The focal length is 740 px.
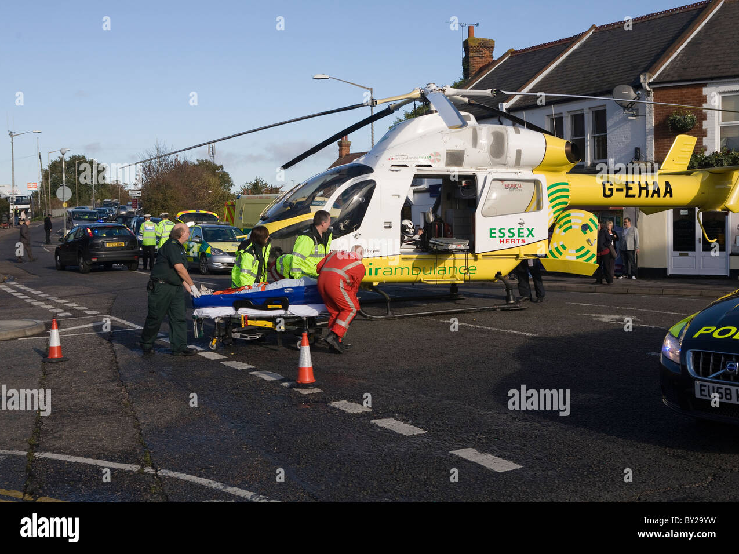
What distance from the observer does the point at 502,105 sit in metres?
23.6

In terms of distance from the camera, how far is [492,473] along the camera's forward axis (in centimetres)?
550

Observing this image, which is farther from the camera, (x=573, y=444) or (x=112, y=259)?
(x=112, y=259)

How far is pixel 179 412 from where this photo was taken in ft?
24.1

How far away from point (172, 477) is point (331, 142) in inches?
322

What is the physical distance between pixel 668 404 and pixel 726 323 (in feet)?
2.62

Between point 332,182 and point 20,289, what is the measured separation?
12.3 meters

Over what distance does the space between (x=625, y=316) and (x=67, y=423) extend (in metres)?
9.89

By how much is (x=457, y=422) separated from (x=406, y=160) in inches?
290

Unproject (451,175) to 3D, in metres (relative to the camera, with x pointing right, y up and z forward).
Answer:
(1.53, 1.88, 13.73)

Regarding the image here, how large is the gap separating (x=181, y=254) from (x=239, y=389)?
286 cm

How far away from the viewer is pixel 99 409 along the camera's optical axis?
299 inches

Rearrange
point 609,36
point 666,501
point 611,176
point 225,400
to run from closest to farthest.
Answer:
point 666,501 → point 225,400 → point 611,176 → point 609,36

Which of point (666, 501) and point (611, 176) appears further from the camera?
point (611, 176)

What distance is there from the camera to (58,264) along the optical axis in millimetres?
27446

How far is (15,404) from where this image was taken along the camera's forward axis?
307 inches

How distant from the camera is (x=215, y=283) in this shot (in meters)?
21.1

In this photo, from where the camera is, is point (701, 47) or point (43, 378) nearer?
point (43, 378)

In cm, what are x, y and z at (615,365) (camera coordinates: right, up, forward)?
(308, -110, 923)

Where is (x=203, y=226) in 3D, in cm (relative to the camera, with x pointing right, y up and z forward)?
(-605, 185, 2696)

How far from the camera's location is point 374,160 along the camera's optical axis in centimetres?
1338

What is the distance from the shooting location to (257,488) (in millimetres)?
5209

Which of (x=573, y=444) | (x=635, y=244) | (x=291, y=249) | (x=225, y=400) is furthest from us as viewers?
(x=635, y=244)
